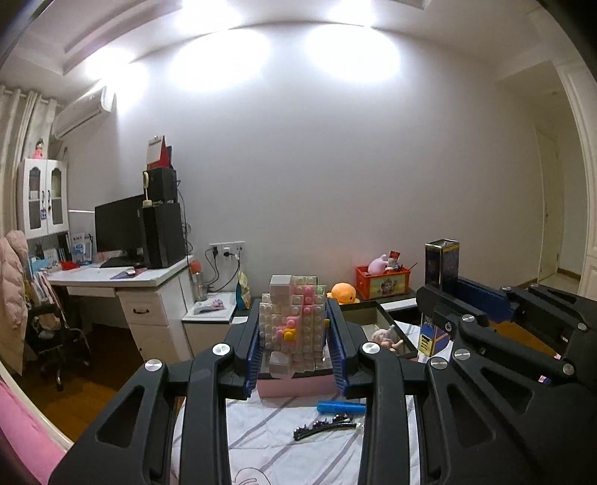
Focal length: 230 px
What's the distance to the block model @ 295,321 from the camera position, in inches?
3.3 inches, roughly.
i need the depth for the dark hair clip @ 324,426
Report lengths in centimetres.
Maybe 24.7 centimetres.
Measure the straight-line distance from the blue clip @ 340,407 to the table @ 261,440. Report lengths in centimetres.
Somewhere around 12.5 centimetres.
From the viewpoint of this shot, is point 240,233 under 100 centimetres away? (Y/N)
N
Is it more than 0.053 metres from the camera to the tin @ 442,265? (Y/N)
Y
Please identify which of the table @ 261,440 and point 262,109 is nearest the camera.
Going with the table @ 261,440.
